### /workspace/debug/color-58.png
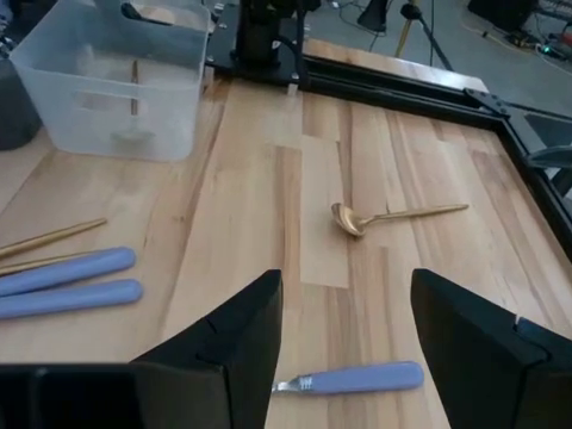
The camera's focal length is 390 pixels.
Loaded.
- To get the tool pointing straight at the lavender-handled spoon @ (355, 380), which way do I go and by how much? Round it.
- 2 centimetres to the right; 14 centimetres down
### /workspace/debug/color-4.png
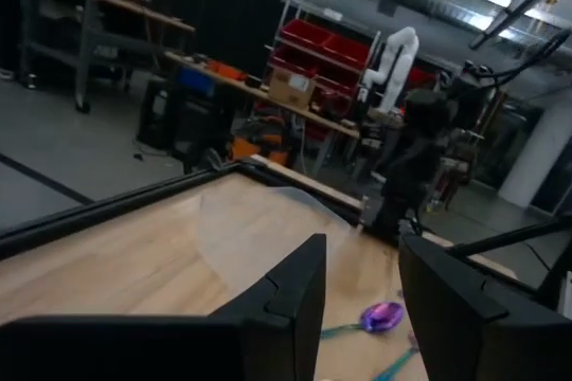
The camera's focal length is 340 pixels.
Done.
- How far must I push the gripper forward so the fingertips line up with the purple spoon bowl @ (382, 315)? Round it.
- 28 centimetres
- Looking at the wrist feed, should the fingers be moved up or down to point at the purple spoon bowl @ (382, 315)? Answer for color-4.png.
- down
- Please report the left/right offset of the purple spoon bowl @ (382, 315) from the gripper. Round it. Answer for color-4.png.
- 5 centimetres to the right
